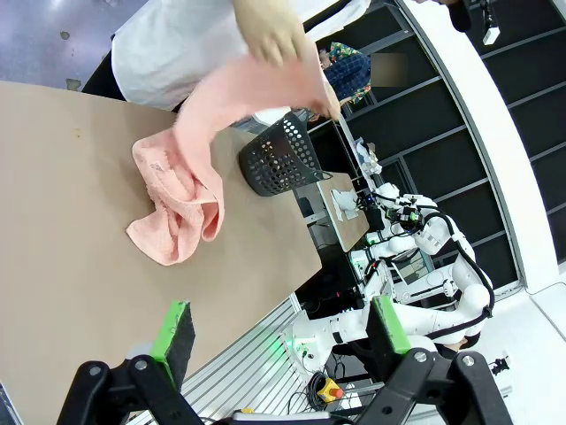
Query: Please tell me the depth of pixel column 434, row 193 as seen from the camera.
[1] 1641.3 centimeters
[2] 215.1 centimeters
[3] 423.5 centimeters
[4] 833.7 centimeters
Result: 3
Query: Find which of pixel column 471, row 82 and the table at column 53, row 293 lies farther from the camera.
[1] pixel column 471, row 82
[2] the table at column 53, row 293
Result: 1
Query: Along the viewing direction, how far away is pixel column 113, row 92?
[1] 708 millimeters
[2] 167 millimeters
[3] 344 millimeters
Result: 1
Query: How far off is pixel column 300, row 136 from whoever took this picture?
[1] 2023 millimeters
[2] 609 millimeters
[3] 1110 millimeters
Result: 3
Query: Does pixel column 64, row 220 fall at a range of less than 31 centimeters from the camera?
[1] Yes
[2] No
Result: 2
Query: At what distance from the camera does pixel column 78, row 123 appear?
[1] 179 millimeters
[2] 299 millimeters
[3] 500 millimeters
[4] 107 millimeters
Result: 3
